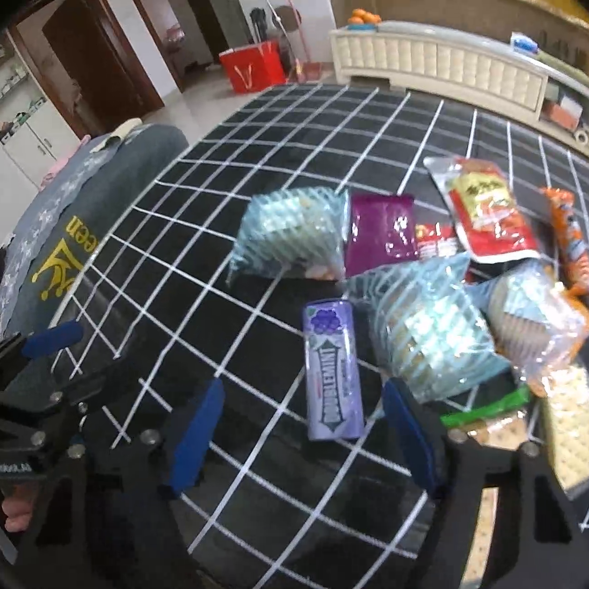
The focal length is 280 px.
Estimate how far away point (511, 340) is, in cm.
12.8
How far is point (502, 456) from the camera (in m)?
0.06
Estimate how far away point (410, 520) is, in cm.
11.4
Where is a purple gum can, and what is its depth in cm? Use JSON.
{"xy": [335, 416], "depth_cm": 13.4}
